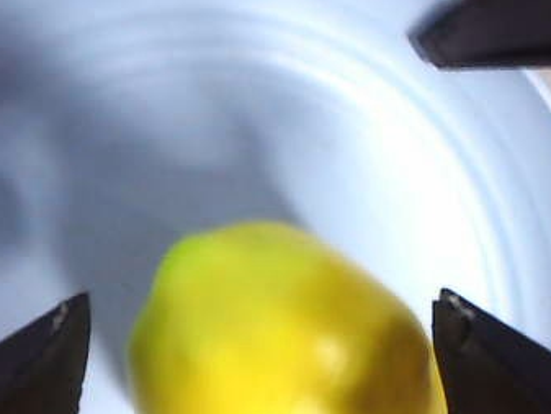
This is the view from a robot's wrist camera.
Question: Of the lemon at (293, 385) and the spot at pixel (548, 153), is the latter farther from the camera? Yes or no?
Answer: yes

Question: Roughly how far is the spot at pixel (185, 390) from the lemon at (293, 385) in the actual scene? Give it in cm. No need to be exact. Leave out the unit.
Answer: 2

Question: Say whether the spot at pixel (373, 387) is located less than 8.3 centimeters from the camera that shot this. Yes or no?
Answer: no

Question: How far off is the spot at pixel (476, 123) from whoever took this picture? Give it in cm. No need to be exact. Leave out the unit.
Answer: 22

